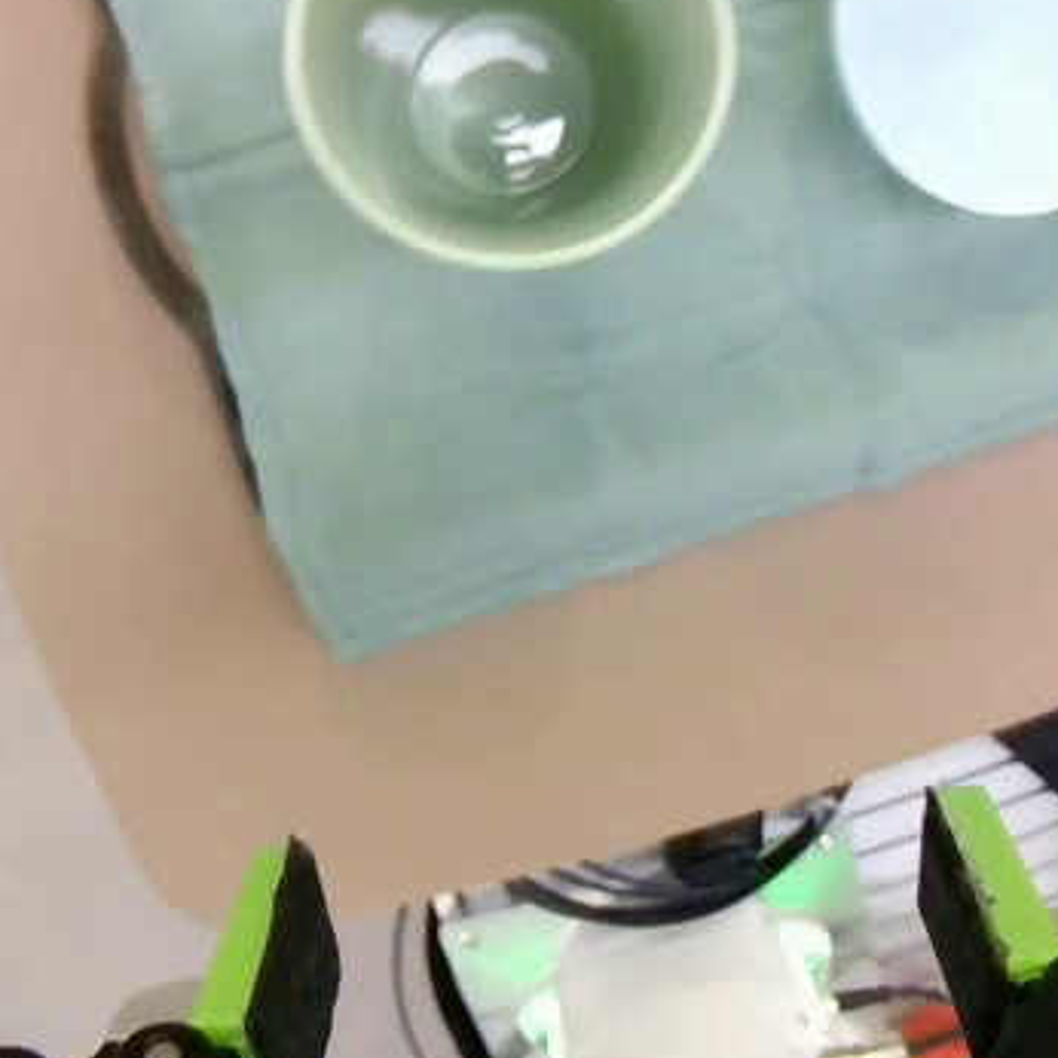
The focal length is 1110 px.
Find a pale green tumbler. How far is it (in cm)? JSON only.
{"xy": [509, 53], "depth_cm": 35.5}
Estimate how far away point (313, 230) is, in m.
0.364
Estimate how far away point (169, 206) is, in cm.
35.1
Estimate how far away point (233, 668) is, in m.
0.407
